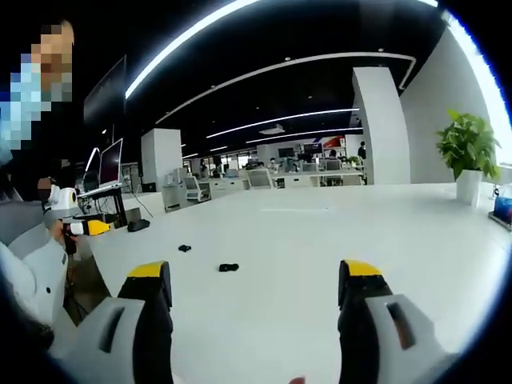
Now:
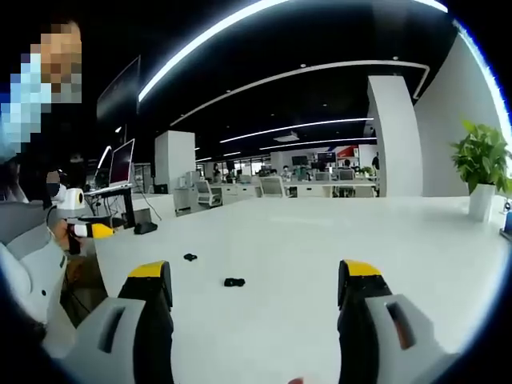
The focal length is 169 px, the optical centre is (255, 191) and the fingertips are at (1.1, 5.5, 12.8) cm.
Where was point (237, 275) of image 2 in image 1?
[231, 262]
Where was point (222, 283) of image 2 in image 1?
[216, 269]
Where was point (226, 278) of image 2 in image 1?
[221, 264]
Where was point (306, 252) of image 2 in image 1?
[298, 240]
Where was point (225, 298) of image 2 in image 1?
[221, 288]
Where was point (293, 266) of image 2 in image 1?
[286, 254]
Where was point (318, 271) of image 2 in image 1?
[312, 258]
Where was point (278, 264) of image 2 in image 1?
[271, 252]
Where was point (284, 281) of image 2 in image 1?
[277, 267]
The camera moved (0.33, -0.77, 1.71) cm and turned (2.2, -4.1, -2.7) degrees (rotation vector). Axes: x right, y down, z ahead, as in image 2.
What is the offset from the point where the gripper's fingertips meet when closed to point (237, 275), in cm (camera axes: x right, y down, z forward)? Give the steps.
Match in image 1: (231, 262)
Lens distortion: small
Corrected for the turn = (231, 262) rotated by (-2.2, 4.1, 2.7) degrees = (239, 268)
Parallax in y = 268 - 275 = -7 px, too small to triangulate
Depth: about 27.8 cm
Right of the camera: about -3.2 cm
Down from the camera: about 15.3 cm
From the fingertips = (right, down, depth) - fingertips = (-3.2, 15.3, 27.8) - (1.1, 5.5, 12.8) = (-4.3, 9.8, 15.0) cm
Is that point where the fingertips would close? no
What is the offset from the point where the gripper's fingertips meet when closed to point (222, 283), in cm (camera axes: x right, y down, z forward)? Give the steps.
Match in image 1: (216, 269)
Lens distortion: too large to triangulate
Depth: about 25.0 cm
Right of the camera: about -5.6 cm
Down from the camera: about 15.5 cm
From the fingertips = (right, down, depth) - fingertips = (-5.6, 15.5, 25.0) - (1.1, 5.5, 12.8) = (-6.7, 10.0, 12.2) cm
Is that point where the fingertips would close? no
